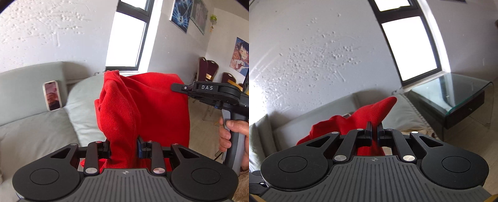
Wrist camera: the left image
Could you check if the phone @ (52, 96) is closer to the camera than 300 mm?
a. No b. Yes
a.

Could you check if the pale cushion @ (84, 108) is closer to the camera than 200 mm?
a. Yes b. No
b.

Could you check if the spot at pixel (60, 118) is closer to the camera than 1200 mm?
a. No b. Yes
b.

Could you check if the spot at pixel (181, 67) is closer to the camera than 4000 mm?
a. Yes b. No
a.

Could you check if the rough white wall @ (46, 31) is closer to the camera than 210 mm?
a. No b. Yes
a.

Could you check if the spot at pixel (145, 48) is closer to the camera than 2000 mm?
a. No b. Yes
b.

